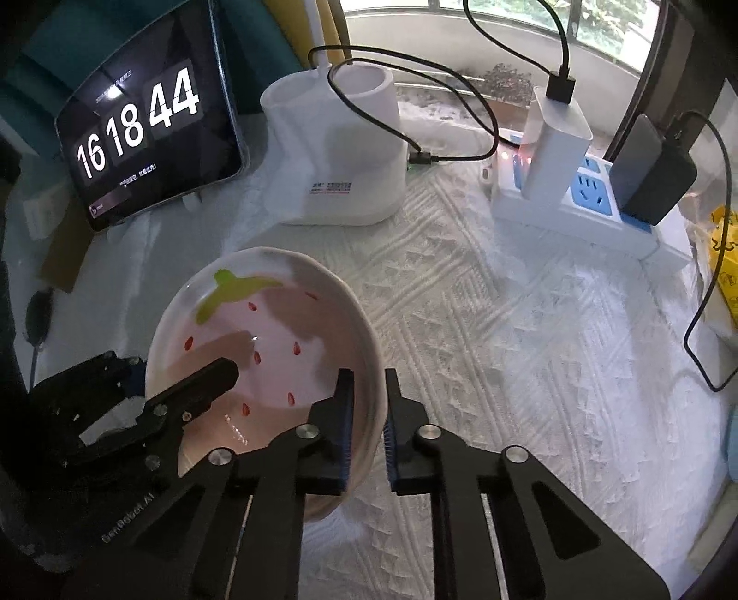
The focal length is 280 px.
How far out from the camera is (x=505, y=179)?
149 millimetres

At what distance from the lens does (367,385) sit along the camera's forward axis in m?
0.100

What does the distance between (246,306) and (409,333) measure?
0.287ft

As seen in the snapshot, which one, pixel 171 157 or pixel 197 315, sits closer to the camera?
pixel 197 315

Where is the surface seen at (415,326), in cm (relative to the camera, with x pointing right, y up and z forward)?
(2.7, -1.4, 15.4)

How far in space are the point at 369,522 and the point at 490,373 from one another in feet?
0.349

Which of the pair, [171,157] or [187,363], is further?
[171,157]

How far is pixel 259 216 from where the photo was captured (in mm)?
196

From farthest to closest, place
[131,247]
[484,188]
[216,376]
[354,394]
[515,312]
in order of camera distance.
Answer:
1. [131,247]
2. [484,188]
3. [515,312]
4. [216,376]
5. [354,394]

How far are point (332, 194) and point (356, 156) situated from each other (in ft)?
0.100

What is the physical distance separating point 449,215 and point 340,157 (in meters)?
0.080

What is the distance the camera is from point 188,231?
205 mm

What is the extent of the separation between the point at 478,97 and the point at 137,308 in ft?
0.975

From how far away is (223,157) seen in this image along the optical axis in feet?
0.611

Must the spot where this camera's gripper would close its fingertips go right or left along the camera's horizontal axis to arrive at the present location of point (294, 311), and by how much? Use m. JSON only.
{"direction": "left", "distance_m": 0.036}

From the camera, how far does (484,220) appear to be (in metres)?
0.168

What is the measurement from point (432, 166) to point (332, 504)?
0.698 feet

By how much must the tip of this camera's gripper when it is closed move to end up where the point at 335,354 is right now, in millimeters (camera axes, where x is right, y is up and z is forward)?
(-15, 11, 5)

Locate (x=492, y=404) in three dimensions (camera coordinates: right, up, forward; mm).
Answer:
(68, -54, 133)

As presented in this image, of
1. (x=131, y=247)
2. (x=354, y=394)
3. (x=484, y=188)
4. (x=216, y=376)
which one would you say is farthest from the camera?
(x=131, y=247)

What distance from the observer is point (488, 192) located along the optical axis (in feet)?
0.570

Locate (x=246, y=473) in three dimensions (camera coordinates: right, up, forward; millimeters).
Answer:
(-32, -47, 62)

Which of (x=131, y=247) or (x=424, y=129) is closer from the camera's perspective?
(x=424, y=129)

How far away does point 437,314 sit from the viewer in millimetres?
154

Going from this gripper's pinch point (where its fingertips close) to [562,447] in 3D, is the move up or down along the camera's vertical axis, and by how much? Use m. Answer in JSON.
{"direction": "down", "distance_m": 0.045}

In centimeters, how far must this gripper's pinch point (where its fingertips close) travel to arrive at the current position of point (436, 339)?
4.6

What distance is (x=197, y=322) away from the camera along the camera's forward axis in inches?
5.07
